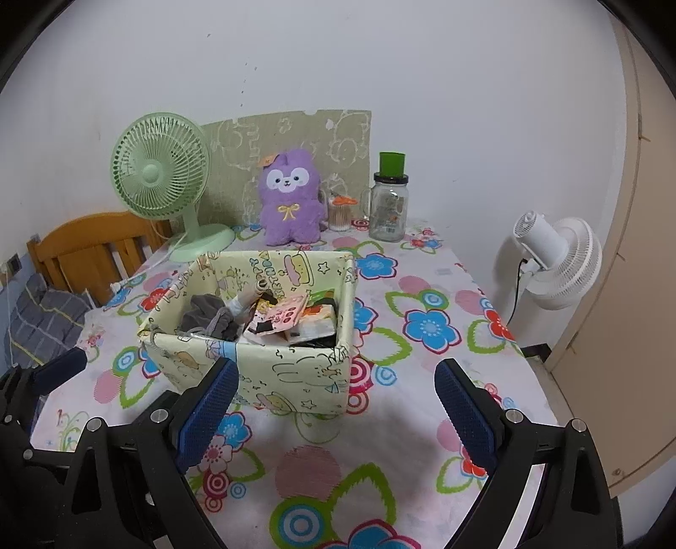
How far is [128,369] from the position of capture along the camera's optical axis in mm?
260

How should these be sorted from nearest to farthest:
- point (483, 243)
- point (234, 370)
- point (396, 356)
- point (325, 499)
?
point (234, 370) → point (325, 499) → point (396, 356) → point (483, 243)

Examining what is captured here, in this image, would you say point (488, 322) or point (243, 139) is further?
point (243, 139)

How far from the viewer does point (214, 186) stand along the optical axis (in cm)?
58.0

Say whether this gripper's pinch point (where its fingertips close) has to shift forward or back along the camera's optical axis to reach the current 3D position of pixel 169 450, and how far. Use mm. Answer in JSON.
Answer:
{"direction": "back", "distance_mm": 76}

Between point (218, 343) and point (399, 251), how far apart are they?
0.409 m

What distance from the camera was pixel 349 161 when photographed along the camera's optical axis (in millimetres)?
569

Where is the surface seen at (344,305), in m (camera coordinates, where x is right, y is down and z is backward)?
(0.007, 0.014, -0.219)

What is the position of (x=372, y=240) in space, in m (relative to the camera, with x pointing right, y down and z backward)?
(0.078, -0.106, -0.548)

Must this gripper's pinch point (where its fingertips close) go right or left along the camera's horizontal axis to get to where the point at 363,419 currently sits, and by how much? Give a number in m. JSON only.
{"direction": "right", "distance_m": 0.026}

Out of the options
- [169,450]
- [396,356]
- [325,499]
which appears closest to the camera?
[169,450]

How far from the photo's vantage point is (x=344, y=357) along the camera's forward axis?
0.177 metres

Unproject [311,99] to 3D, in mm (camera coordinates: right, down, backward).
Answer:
(-55, -433, -474)

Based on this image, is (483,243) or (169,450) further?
(483,243)

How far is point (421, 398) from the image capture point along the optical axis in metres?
0.244

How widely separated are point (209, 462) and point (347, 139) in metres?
0.639

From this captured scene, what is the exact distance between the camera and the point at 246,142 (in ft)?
1.722

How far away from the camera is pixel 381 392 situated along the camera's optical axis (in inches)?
10.00

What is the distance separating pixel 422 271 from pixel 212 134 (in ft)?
1.890

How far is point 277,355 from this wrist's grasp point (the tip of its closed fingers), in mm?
65

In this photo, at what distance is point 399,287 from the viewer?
40.5 cm

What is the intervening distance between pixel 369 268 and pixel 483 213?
1.484 feet

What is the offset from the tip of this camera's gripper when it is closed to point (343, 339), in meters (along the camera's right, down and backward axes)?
(0.004, 0.000, -0.057)

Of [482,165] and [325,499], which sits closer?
[325,499]

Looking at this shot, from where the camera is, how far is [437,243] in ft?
1.767

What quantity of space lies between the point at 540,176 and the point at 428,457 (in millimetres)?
827

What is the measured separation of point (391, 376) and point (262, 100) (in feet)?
2.007
